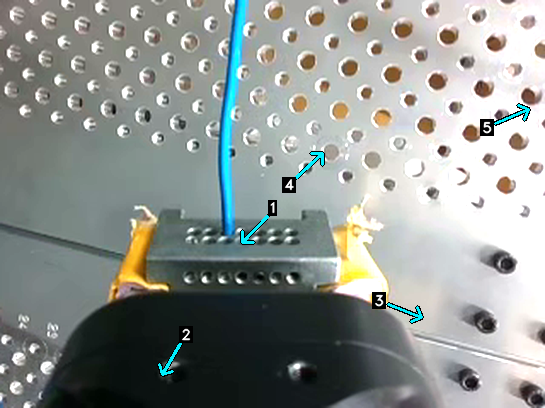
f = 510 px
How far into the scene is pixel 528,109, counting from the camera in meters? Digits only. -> 0.234
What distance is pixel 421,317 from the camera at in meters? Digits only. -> 0.256
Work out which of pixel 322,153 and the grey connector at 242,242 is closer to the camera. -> grey connector at 242,242
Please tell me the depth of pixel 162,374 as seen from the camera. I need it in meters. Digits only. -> 0.071
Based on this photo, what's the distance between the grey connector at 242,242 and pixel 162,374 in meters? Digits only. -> 0.049
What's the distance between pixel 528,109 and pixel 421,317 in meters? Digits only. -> 0.107
